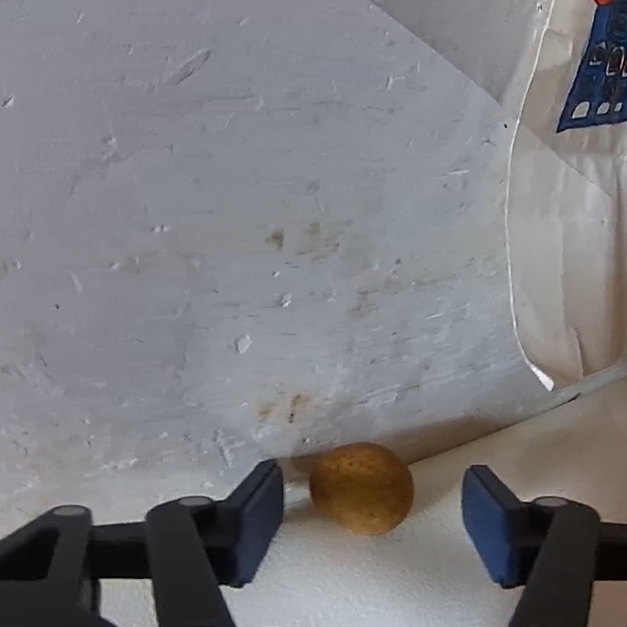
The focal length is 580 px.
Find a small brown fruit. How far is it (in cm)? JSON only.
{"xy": [360, 486], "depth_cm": 15.3}
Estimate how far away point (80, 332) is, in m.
0.107
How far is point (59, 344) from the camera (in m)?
0.106
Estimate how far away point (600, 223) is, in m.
0.166
